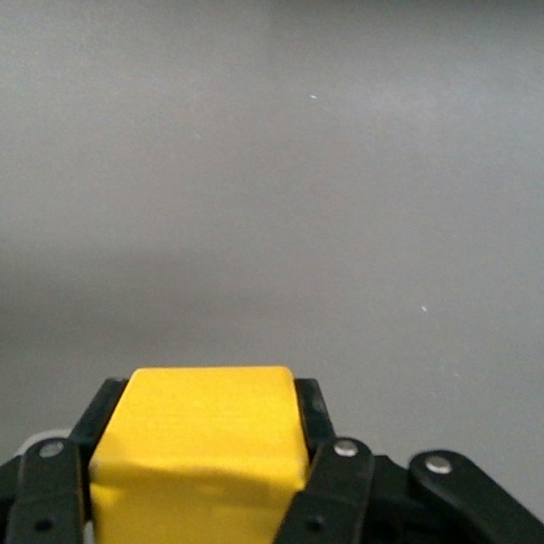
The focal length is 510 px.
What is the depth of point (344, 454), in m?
0.112
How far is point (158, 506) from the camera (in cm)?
10.6
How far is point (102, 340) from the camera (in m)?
0.600
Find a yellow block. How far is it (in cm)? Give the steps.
Position in the image: (199, 460)
Edges: (93, 455), (306, 455)
Size in the image = 306 - 93 = 213 px
True size ≈ 4.7 cm
Distance from the camera = focal length * true size / size in the image = 510 * 4.7 / 213 = 11.3 cm
